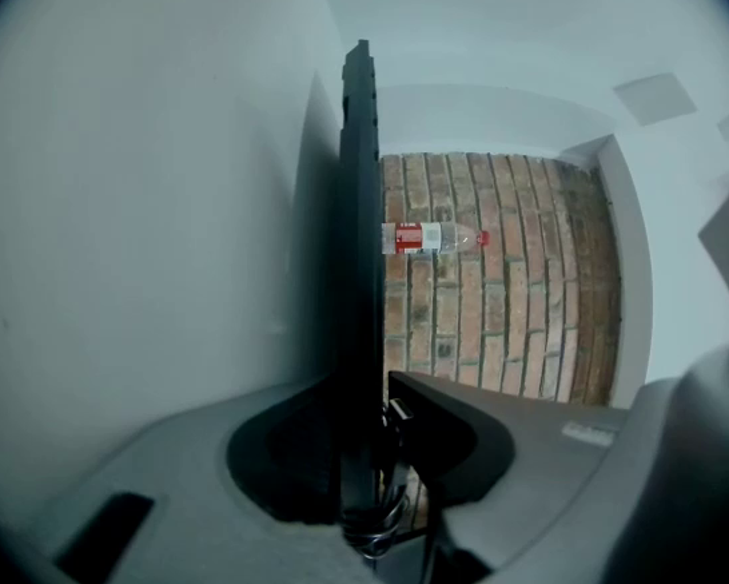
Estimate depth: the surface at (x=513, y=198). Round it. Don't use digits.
forty-three centimetres
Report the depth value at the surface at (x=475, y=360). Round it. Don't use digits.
forty-five centimetres
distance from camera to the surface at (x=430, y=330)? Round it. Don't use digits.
forty-seven centimetres
